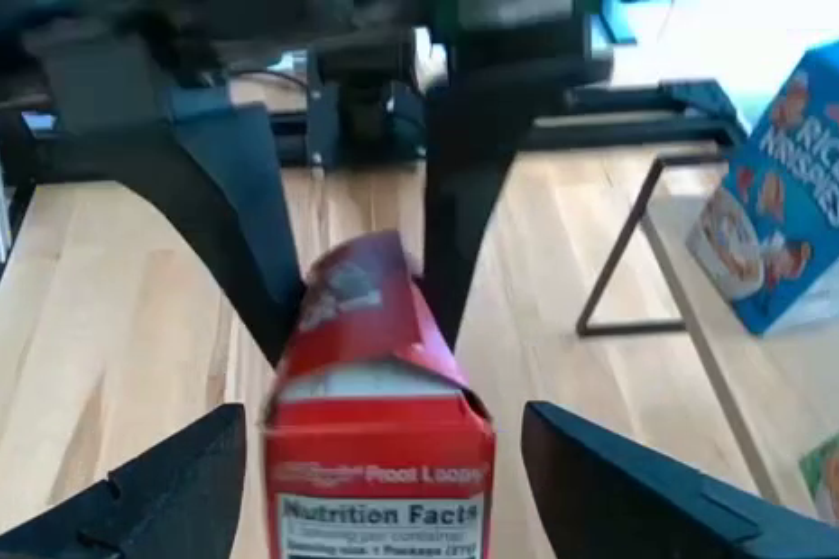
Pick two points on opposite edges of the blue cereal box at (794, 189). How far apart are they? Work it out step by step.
Real size ≈ 12.0 cm
Edge pixels: (794, 71), (794, 323)
Apparent size = 323 - 71 = 252 px
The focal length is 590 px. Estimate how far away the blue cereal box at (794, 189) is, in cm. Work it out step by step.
Depth = focal length * real size / apparent size = 590 * 12.0 / 252 = 28.1 cm
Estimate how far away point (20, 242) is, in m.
0.59
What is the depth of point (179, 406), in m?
0.47
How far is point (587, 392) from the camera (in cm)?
45.6
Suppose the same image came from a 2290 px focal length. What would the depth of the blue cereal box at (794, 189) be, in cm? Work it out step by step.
Depth = focal length * real size / apparent size = 2290 * 12.0 / 252 = 109.0 cm
